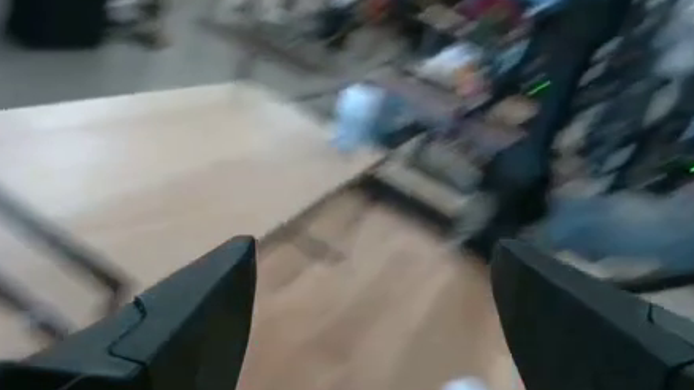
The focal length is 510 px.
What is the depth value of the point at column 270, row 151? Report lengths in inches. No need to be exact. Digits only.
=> 17
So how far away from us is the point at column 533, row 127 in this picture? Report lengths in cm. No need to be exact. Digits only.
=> 70
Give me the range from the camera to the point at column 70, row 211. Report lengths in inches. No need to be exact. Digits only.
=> 11
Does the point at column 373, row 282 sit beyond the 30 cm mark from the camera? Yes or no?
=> Yes.
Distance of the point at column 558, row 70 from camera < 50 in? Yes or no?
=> Yes.
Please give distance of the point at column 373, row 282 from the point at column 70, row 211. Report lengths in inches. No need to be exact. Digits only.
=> 15
